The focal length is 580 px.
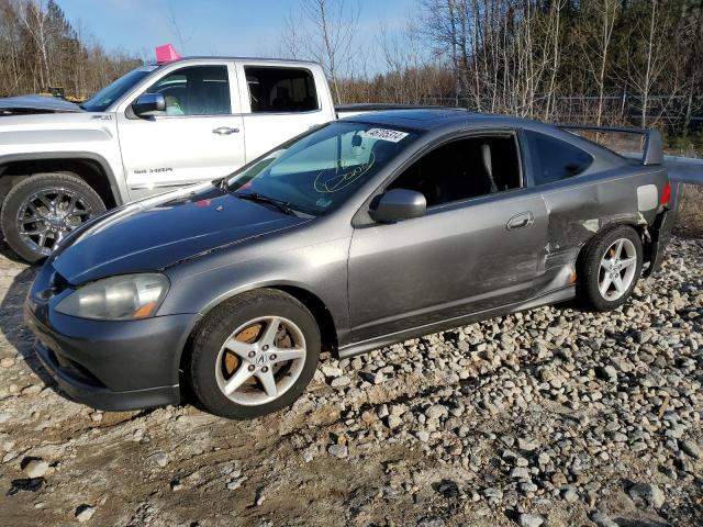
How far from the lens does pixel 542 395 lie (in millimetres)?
3273

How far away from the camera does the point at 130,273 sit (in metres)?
2.69

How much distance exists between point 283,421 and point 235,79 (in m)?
4.05

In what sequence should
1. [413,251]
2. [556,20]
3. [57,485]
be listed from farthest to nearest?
1. [556,20]
2. [413,251]
3. [57,485]

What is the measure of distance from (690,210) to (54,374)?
7086 mm

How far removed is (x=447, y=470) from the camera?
2598mm

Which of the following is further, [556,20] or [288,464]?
[556,20]

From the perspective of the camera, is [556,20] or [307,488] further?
[556,20]

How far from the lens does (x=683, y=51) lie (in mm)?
19234

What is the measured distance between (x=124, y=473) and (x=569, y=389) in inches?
94.5

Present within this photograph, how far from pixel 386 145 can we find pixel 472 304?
3.61 ft

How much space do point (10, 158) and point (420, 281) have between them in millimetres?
3730

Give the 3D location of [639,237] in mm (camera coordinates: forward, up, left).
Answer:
(4348, 194, -2173)

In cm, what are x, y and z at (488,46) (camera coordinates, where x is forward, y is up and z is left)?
(1196, 450, -283)

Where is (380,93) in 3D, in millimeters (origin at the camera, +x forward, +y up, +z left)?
(14898, 4382, -752)

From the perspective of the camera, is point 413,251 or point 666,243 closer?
point 413,251

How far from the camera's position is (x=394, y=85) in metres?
14.6

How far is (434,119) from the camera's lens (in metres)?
3.68

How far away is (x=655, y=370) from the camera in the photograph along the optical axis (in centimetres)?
357

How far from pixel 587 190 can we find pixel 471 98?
30.0ft

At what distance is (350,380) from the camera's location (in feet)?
11.0

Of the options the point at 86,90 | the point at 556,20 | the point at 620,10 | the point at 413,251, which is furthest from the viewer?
the point at 620,10

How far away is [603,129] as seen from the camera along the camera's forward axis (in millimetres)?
4512
